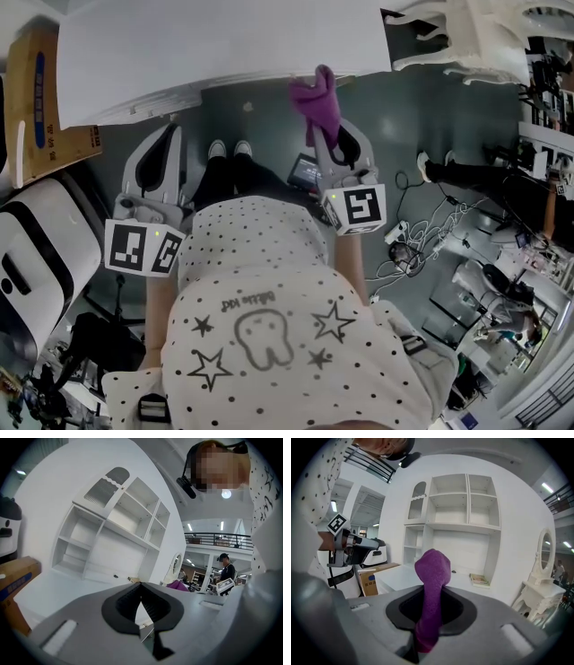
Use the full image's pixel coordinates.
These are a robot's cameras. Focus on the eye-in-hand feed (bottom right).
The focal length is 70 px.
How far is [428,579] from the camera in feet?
0.31

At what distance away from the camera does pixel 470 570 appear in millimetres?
708

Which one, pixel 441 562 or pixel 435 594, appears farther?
pixel 441 562

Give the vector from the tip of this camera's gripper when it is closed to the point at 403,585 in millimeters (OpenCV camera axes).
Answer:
(-205, 184, 313)

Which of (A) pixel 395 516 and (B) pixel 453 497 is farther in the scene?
(A) pixel 395 516

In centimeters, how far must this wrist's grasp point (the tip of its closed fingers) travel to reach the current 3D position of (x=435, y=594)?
2.5

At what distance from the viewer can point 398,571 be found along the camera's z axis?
614 mm

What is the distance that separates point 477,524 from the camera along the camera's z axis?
0.46m

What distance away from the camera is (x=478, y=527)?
48.4cm

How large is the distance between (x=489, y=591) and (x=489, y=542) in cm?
50.5

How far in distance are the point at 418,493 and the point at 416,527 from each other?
1.340 feet

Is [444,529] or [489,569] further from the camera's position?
[444,529]

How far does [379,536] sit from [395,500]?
978mm

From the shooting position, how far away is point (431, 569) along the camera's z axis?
10.0 centimetres

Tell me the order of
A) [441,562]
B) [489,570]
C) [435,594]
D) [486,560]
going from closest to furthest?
[435,594] → [441,562] → [489,570] → [486,560]

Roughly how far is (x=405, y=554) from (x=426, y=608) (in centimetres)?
80.4

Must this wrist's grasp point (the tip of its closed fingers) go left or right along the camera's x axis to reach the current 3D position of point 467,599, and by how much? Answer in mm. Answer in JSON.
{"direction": "right", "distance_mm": 43}

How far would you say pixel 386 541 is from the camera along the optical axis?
51.28 inches

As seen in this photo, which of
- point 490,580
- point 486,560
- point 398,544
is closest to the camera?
point 490,580

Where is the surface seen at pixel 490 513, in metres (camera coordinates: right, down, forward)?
(0.628, -0.421, 0.537)

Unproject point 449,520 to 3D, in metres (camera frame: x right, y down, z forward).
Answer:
(0.195, -0.392, 0.768)

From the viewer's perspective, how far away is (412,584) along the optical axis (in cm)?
45.0

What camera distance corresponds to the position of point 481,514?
62.2 cm

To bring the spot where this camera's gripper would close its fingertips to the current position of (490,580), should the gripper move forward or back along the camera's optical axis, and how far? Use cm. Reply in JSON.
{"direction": "forward", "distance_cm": 35.5}

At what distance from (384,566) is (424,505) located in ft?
3.20

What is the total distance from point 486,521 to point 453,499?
43.8 centimetres

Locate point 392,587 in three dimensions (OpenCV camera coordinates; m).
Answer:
(-0.271, 0.234, 0.371)
